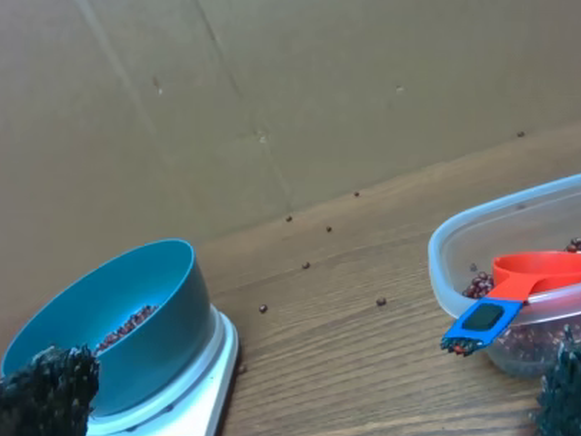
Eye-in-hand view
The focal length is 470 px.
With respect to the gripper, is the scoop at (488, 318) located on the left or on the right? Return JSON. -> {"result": "right"}
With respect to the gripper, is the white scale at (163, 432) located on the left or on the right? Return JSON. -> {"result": "left"}
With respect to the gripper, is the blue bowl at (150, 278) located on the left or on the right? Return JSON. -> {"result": "left"}
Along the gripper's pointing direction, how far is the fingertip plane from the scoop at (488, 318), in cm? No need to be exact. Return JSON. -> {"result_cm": 10}
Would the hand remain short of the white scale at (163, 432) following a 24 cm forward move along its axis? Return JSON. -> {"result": false}
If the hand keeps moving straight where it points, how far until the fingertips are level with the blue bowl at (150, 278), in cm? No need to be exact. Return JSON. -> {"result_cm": 31}
